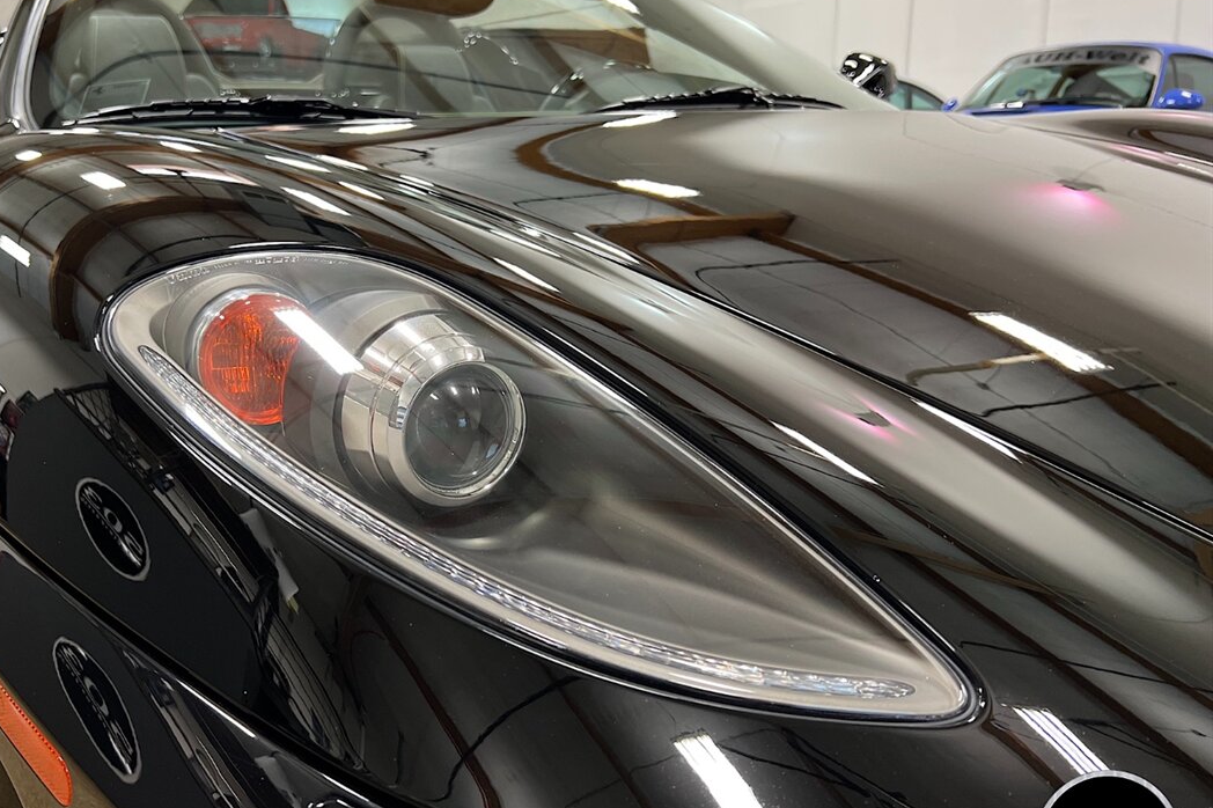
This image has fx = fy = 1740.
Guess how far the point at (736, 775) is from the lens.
100.0 cm
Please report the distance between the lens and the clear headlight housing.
110.9 cm
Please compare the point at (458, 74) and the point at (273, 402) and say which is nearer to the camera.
The point at (273, 402)
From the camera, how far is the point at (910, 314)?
126.2 cm
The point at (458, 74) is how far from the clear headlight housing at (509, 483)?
95.6 cm
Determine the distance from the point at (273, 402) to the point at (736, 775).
37.6 cm
